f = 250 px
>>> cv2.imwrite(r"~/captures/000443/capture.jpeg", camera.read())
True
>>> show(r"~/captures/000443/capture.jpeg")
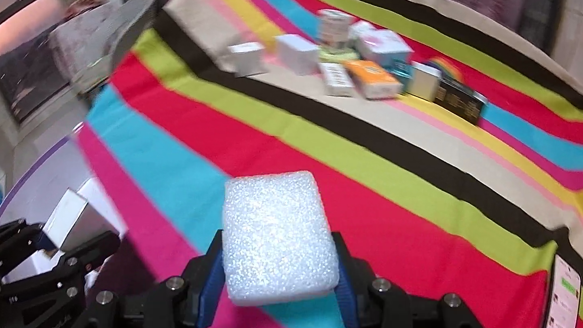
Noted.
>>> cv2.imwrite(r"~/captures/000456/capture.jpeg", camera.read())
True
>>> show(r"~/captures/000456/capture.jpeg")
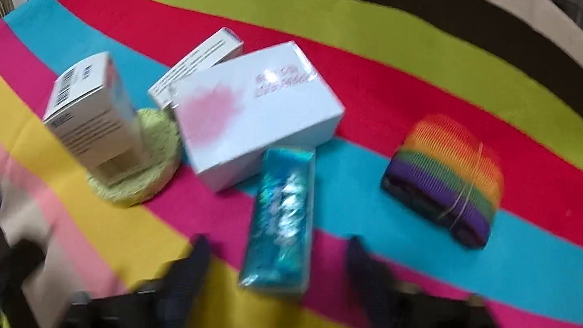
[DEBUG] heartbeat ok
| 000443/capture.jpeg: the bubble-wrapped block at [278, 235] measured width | 4.7 cm. |
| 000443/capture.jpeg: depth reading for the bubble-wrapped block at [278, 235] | 10.4 cm. |
